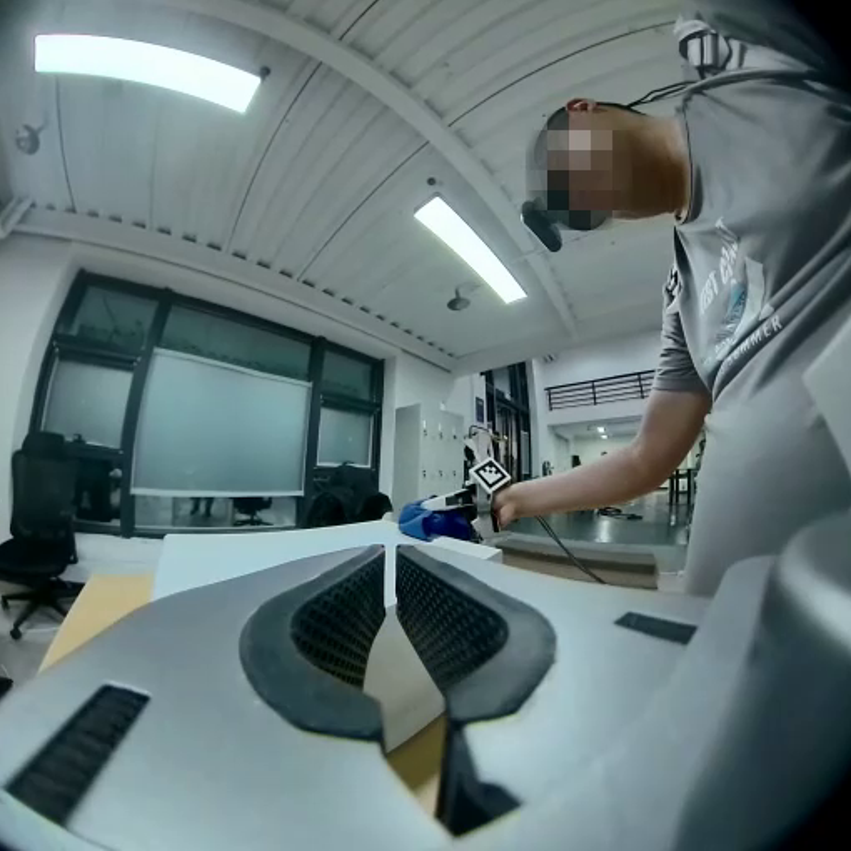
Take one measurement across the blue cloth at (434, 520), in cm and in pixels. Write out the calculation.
Physical size ≈ 13.5 cm
Edges: (399, 520), (468, 520)
Apparent size = 468 - 399 = 69 px
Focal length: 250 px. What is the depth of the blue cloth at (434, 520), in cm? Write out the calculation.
Distance = focal length × physical size / apparent size = 250 × 13.5 / 69 = 48.9 cm
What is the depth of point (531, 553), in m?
2.714
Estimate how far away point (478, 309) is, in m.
2.701
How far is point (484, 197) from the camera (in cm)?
116.8
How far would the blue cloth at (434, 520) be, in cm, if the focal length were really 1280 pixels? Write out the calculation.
Distance = focal length × physical size / apparent size = 1280 × 13.5 / 69 = 250.4 cm
